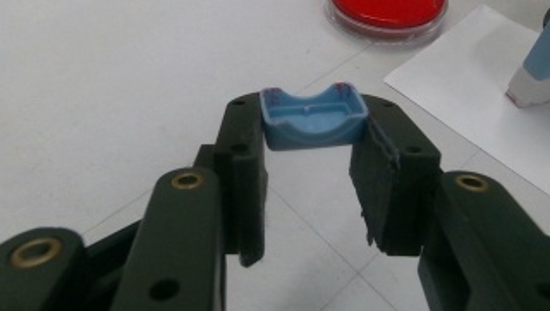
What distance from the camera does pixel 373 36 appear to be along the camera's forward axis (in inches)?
9.38

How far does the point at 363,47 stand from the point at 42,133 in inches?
7.60

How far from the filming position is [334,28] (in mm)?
249

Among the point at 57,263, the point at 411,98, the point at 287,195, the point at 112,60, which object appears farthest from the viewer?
the point at 112,60

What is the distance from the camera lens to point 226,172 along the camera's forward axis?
7.8cm

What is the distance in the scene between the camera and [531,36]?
0.786 feet

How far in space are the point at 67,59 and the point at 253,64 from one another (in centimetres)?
11.6

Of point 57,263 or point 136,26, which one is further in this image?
point 136,26

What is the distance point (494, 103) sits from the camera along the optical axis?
8.15 inches

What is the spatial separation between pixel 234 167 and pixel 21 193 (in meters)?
0.154

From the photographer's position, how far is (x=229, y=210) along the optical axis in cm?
8.0

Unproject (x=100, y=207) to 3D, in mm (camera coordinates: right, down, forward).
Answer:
(-81, 24, 175)

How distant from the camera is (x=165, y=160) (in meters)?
0.189

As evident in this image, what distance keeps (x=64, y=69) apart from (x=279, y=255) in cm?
17.6

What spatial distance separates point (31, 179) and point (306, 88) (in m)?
0.151

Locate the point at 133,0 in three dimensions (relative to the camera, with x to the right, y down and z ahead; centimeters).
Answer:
(-10.1, -11.1, 27.0)

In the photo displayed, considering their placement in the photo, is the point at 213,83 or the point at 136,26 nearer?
the point at 213,83

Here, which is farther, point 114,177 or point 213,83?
point 213,83

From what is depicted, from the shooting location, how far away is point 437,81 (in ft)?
0.715

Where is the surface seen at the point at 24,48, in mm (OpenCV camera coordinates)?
(-159, -68, 241)

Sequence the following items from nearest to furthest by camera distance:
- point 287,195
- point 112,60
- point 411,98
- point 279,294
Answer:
1. point 279,294
2. point 287,195
3. point 411,98
4. point 112,60

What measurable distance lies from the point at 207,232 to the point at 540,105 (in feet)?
0.722

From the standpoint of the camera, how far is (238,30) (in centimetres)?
24.9
